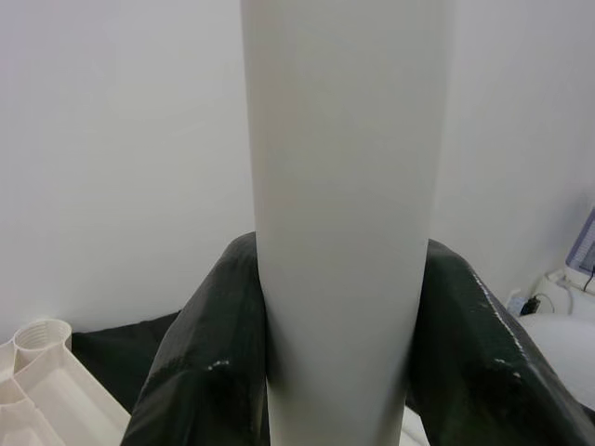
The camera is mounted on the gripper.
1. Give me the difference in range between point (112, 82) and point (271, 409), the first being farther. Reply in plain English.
Point (112, 82) sits 33.5 centimeters further back.
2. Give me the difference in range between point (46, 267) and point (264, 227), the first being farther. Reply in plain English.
Point (46, 267) sits 37.8 centimeters further back.
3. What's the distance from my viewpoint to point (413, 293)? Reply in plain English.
Point (413, 293) sits about 6.7 centimeters away.
